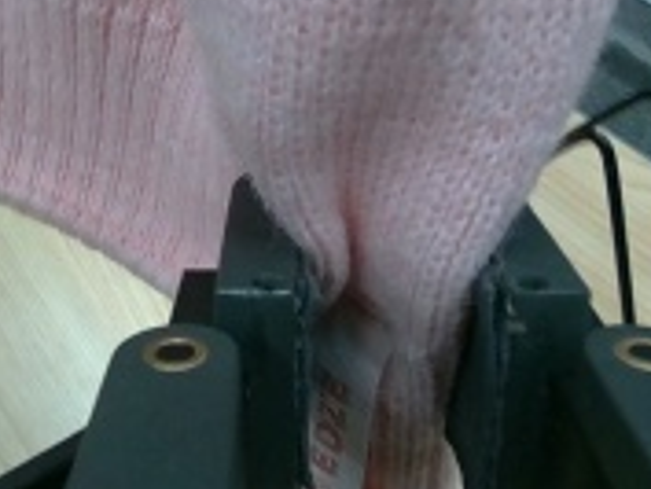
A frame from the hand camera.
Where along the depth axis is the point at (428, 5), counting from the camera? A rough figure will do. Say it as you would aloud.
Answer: Seventy millimetres.
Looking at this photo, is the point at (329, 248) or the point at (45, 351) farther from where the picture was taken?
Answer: The point at (45, 351).
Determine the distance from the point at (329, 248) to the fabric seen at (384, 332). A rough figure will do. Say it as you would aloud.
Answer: Eleven millimetres.
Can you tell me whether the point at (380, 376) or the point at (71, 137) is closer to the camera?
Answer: The point at (380, 376).
